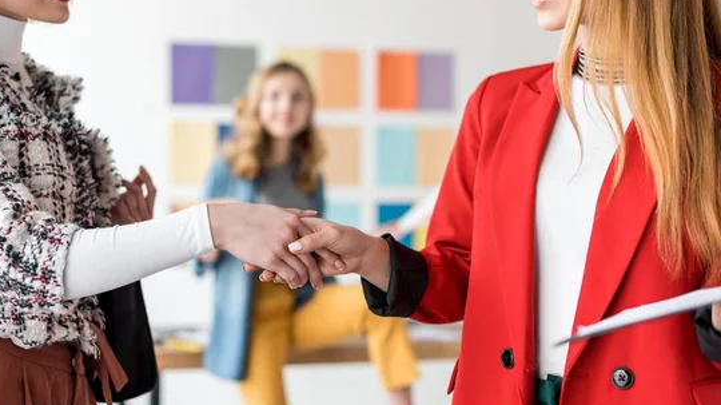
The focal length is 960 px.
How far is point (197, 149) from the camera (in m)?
4.730
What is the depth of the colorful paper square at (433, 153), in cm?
510.2
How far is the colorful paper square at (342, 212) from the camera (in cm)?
496.1
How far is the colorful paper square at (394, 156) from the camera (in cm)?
505.1
